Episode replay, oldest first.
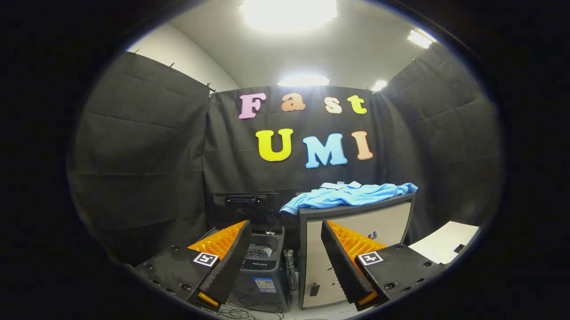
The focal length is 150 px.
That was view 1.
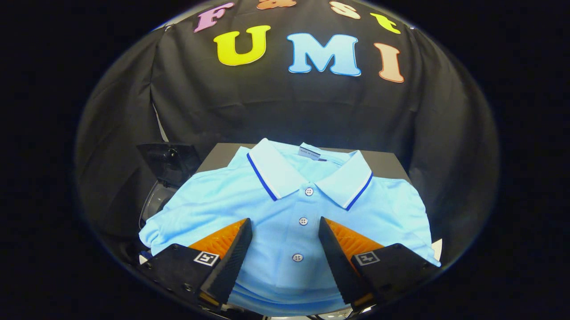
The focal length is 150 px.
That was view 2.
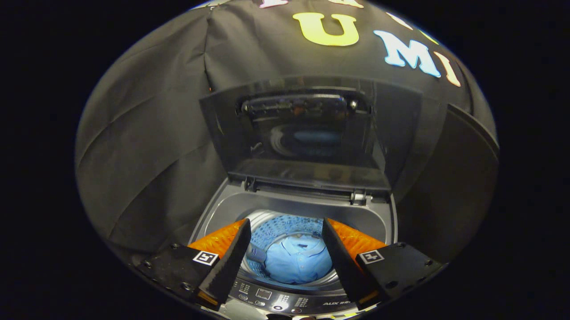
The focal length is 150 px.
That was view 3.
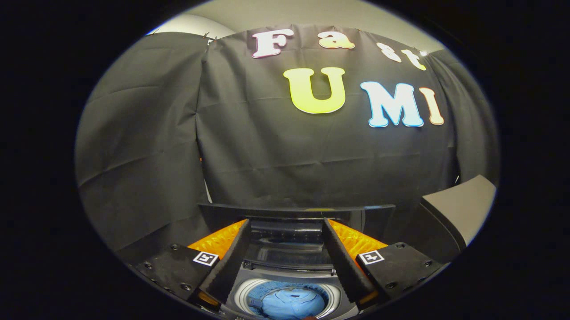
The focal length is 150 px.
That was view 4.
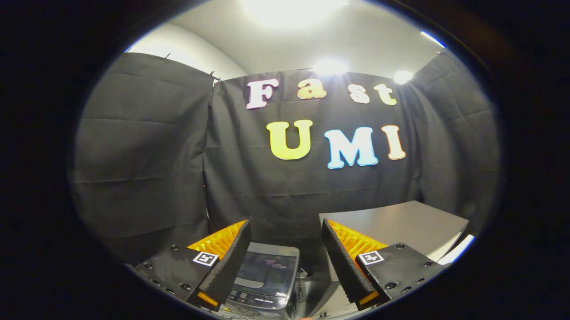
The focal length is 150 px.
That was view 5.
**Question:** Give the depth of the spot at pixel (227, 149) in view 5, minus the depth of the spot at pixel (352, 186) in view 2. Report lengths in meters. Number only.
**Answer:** 0.763

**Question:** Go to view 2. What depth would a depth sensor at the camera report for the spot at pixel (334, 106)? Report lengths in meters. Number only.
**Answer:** 0.669

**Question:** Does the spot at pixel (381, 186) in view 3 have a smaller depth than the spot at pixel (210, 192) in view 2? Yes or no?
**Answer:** no

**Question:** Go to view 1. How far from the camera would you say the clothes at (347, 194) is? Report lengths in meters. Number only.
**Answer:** 0.385

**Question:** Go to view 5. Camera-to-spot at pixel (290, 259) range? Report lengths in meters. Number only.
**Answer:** 0.408

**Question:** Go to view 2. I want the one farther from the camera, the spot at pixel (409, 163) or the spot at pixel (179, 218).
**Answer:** spot at pixel (409, 163)

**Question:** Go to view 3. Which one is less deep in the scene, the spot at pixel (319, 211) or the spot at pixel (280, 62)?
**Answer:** spot at pixel (319, 211)

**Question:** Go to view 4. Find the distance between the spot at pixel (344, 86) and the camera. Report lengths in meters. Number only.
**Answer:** 0.613

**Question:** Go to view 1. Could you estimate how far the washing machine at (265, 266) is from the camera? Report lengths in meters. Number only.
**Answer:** 0.391

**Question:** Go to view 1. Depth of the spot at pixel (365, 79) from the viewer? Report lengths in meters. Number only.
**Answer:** 2.213

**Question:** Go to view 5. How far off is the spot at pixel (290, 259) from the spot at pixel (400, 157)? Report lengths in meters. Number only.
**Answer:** 1.019

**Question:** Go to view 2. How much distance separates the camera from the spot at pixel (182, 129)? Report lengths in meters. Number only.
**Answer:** 0.731

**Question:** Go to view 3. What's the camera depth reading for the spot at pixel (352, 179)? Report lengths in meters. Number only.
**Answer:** 0.236

